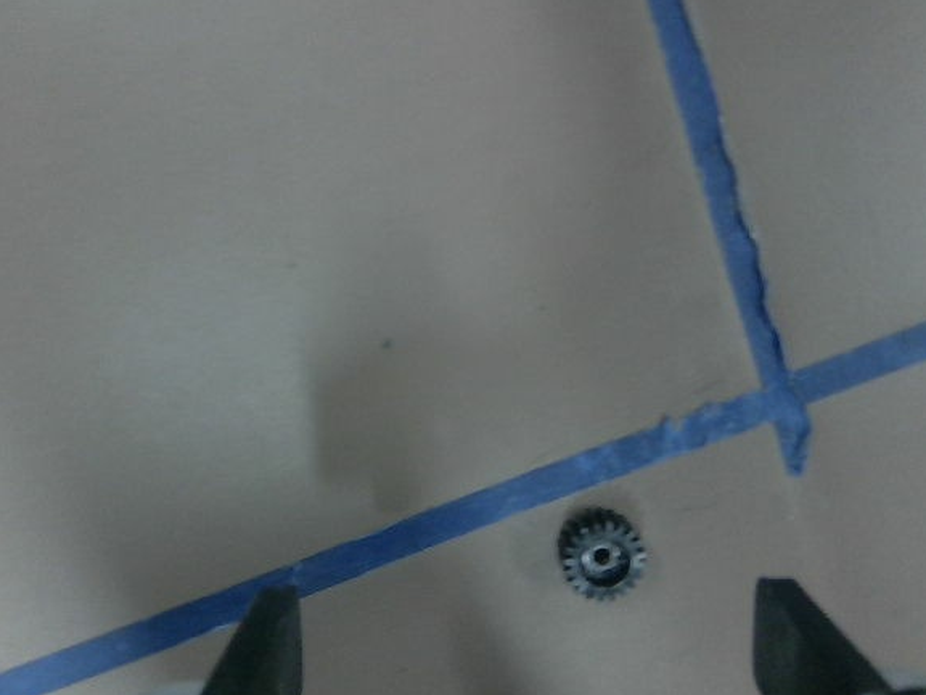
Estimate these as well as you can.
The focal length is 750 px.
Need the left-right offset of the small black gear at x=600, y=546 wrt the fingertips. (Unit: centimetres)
right: 2.4 cm
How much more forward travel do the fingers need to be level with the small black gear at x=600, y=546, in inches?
1.5 in
